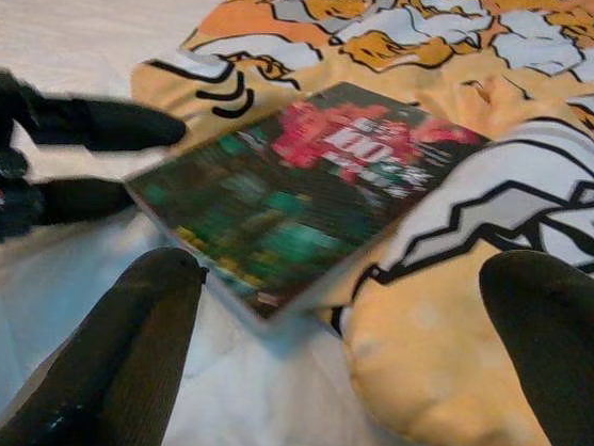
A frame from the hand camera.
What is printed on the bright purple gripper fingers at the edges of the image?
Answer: The gripper fingers are black rather than bright purple, and no print is discernible on them.
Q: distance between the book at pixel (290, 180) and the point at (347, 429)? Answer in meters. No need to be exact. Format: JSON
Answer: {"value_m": 0.14}
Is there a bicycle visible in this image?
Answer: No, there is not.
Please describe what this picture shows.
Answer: Dark gripper fingers are visible near a rectangular item with a dark green and red printed cover, which lies on fabric with an orange, white and black cartoon-like pattern.
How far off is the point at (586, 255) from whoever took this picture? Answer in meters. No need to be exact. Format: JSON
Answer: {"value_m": 0.18}
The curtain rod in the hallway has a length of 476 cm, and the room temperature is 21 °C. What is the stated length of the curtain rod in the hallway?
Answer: 476 cm
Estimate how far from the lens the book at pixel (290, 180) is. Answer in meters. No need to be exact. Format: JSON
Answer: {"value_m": 0.27}
